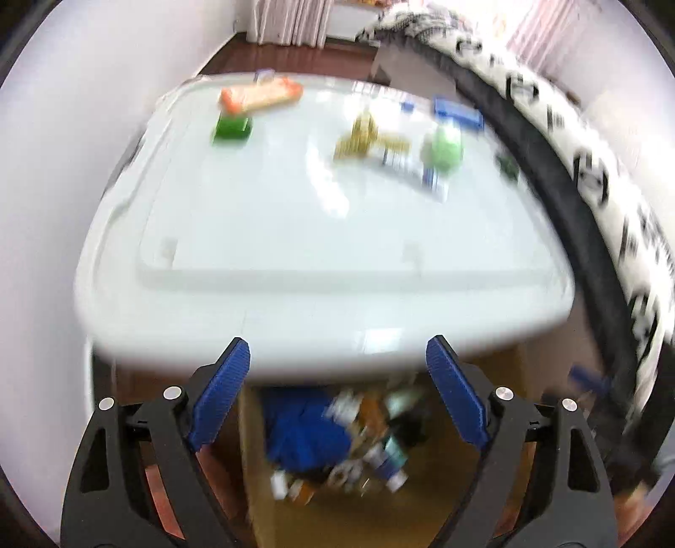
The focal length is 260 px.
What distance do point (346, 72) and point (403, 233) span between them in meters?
1.596

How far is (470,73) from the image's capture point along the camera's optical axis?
47.6 centimetres

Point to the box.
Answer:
(262,484)

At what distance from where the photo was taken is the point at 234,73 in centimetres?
104.2

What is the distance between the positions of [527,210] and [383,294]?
35.1 centimetres

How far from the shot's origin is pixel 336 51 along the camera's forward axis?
144.9cm

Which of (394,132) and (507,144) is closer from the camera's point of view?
(394,132)

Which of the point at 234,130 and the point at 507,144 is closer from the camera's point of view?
the point at 234,130

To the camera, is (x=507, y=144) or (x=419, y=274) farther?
(x=507, y=144)

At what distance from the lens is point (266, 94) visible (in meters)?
0.287

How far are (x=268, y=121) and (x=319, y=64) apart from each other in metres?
1.505

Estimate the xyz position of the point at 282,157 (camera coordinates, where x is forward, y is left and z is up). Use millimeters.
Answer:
(264, 64, 131)

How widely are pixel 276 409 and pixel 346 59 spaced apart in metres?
2.051

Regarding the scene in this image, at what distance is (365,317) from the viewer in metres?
0.208

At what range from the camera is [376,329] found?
0.675 ft

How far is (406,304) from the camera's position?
0.223m

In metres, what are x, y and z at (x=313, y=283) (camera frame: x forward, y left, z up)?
(0.210, 0.021, -0.007)

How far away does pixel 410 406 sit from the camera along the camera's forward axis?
50.4 cm

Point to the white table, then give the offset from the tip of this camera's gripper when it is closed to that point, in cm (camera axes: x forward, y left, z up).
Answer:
(295, 307), offset (6.6, 3.4, 1.0)
